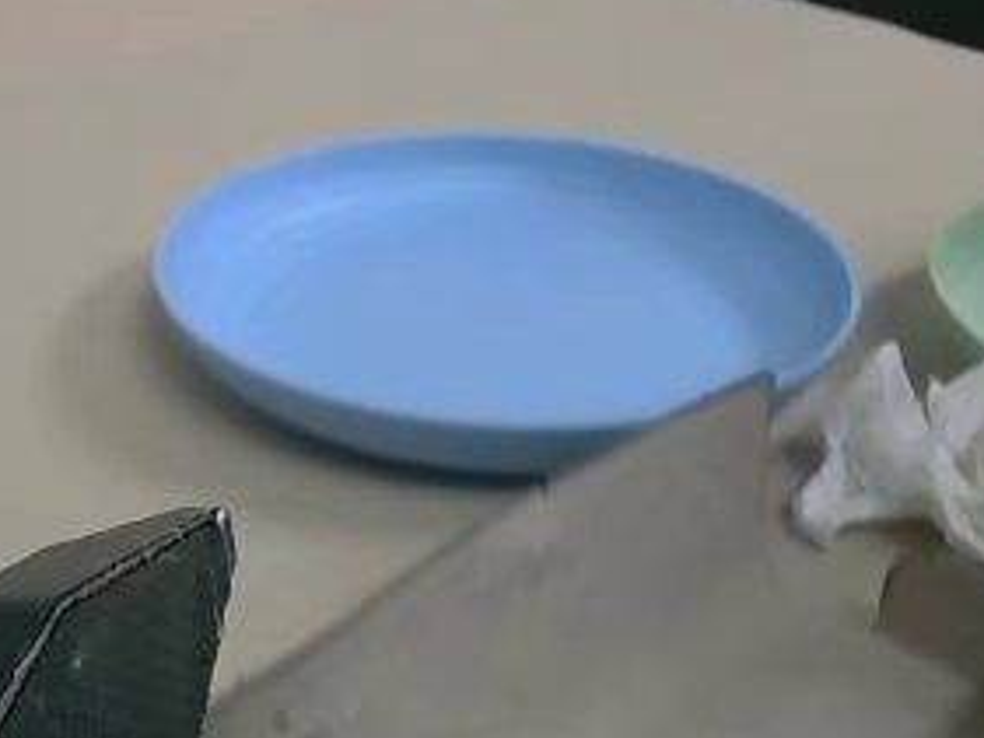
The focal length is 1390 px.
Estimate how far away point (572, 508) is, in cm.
24.3
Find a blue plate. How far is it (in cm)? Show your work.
Position in the image: (488, 306)
Edges: (157, 291), (854, 320)
Span in the image = sqrt((854 - 157)**2 + (320 - 291)**2) = 698 px
Real span ~ 18.1 cm
Distance = focal length * real span / span in the image = 1390 * 18.1 / 698 = 36.0 cm
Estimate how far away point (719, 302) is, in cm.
40.6
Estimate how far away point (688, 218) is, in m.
0.440
